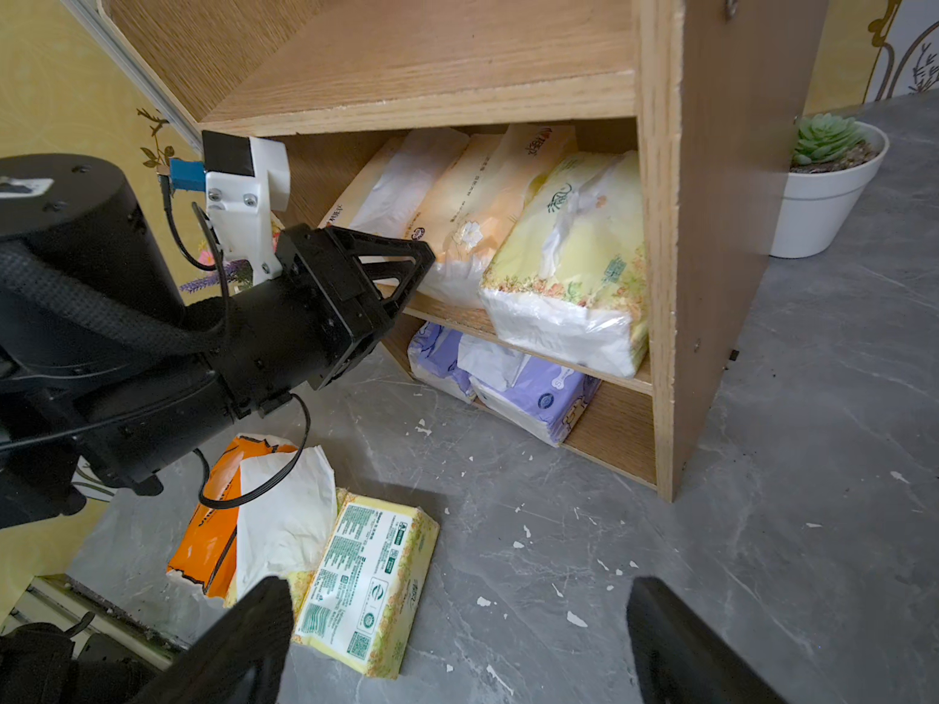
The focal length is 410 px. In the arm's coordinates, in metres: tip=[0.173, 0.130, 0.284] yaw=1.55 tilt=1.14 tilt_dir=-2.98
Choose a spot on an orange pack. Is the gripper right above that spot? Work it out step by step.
Orange pack: at (204, 558)
Where the gripper would land: (596, 664)
Gap right in the picture ≈ -0.348 m
Gap up in the picture ≈ 0.079 m
Picture right, in the arm's axes = (cos(yaw), sin(yaw)) = (cos(1.55), sin(1.55)) = (0.021, 1.000)
Picture up, in the arm's axes = (-sin(yaw), cos(yaw)) = (-1.000, 0.021)
Move = gap right · picture right + gap up · picture up = -0.348 · (0.021, 1.000) + 0.079 · (-1.000, 0.021) = (-0.086, -0.346) m
New position = tip + move = (0.173, 0.130) + (-0.086, -0.346) = (0.087, -0.216) m
Length of the move = √((-0.086)² + (-0.346)²) = 0.357 m
Lined up (within 0.02 m)? 0.357 ≥ 0.02, so no
